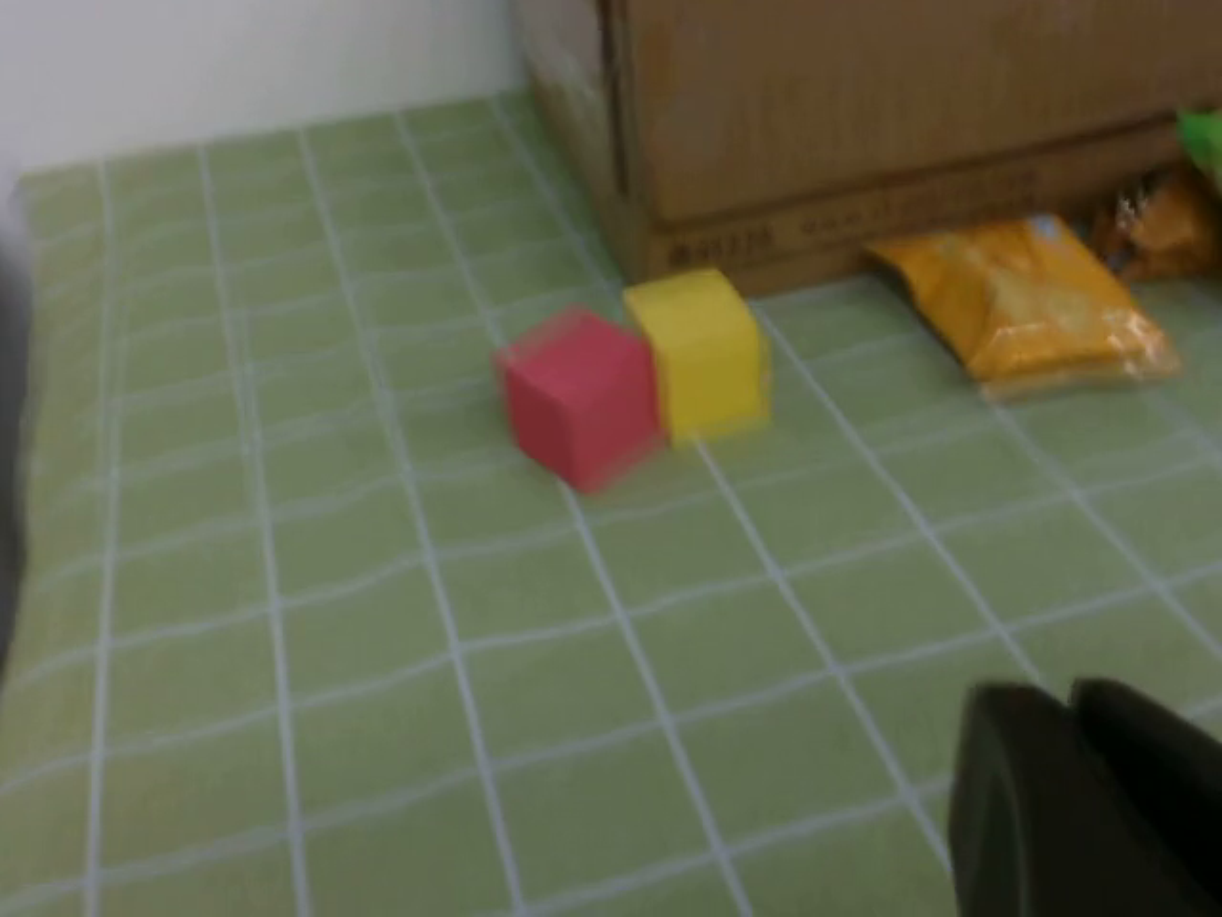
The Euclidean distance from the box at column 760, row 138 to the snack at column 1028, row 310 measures 11 centimeters.
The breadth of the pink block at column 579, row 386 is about 6 centimeters.
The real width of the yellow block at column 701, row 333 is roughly 4 centimeters.
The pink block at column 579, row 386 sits 37 centimeters from the camera.
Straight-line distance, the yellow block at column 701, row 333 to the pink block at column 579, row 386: 5 centimeters.
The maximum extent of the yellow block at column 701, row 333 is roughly 6 centimeters.
